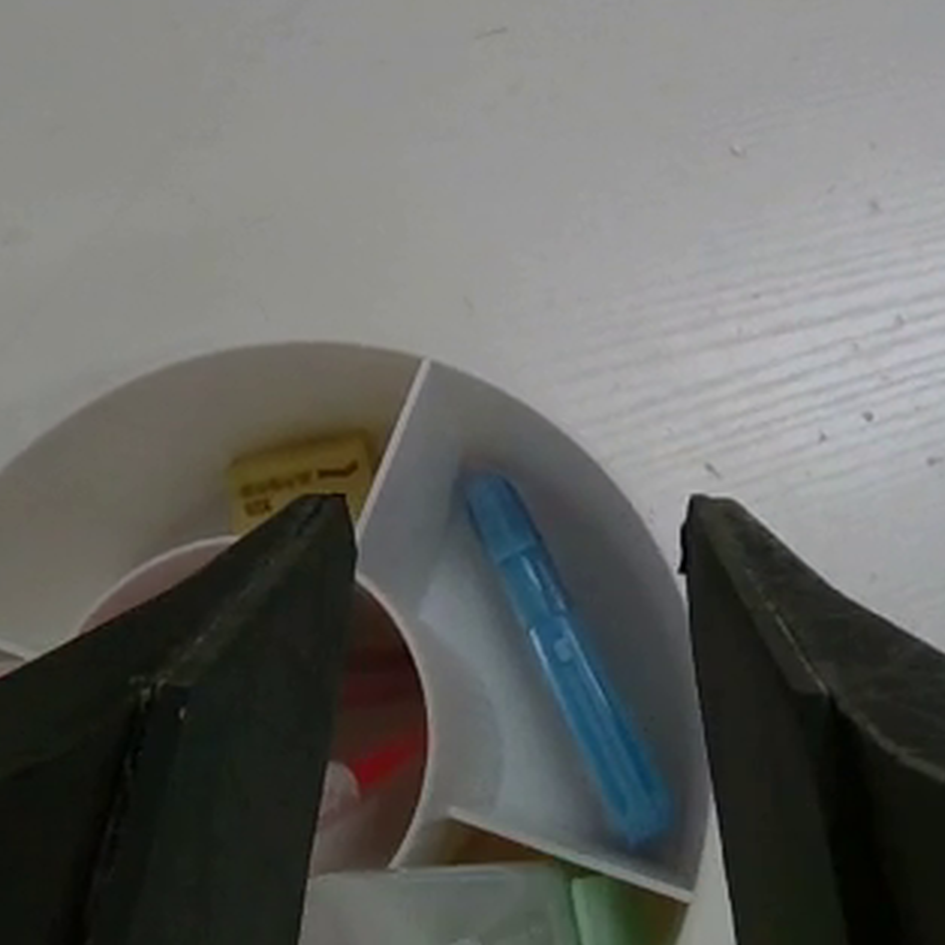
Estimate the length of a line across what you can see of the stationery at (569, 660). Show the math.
True size ≈ 7.2 cm
Endpoints: (482, 473), (654, 841)
Size in pixels = √((654 − 482)² + (841 − 473)²) = 406 px
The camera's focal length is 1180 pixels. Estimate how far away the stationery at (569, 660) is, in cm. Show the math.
Distance from the camera = focal length × true size ÷ size in pixels = 1180 × 7.2 ÷ 406 = 20.9 cm
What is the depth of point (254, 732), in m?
0.104
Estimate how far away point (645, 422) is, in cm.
30.9
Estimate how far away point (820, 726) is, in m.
0.077
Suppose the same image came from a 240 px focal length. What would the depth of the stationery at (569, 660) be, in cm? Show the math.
Distance from the camera = focal length × true size ÷ size in pixels = 240 × 7.2 ÷ 406 = 4.3 cm
